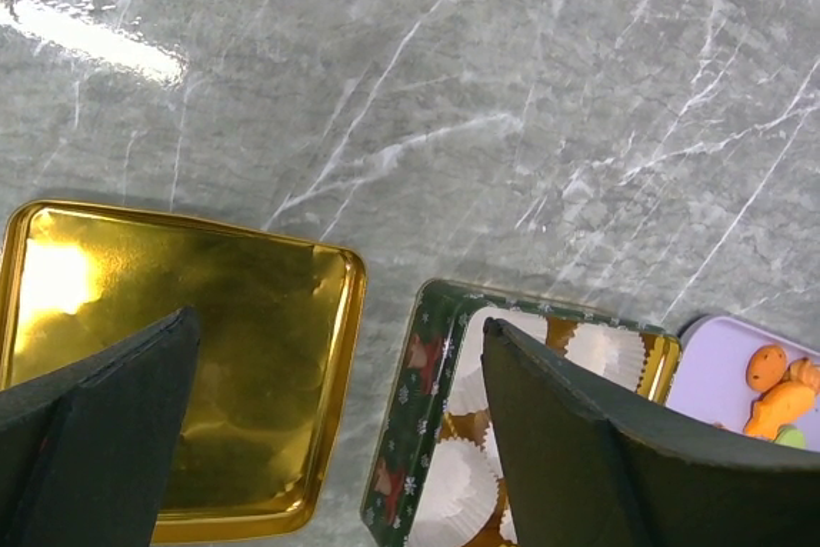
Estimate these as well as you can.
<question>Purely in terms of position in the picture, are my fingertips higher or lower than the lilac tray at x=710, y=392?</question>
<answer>Higher</answer>
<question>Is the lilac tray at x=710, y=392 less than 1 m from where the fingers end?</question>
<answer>Yes</answer>
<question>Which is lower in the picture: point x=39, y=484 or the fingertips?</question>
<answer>Point x=39, y=484</answer>
